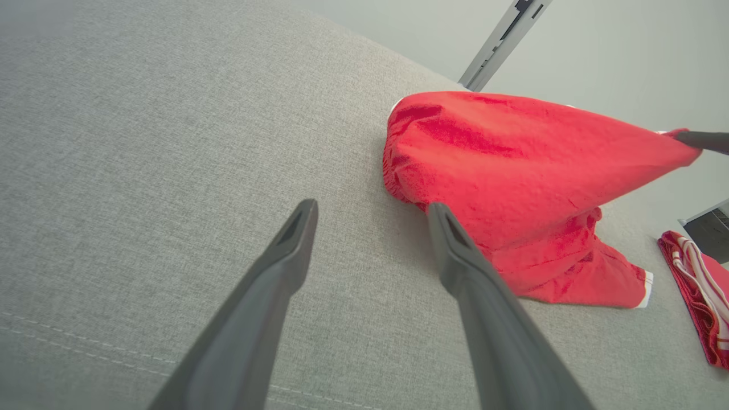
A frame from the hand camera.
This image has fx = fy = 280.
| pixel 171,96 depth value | 21.7 centimetres |
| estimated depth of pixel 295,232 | 8.9 centimetres |
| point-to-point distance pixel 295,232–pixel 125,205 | 14.7 centimetres |
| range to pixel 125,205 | 16.6 centimetres |
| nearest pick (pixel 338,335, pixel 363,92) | pixel 338,335 |
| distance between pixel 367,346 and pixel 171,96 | 24.0 centimetres |
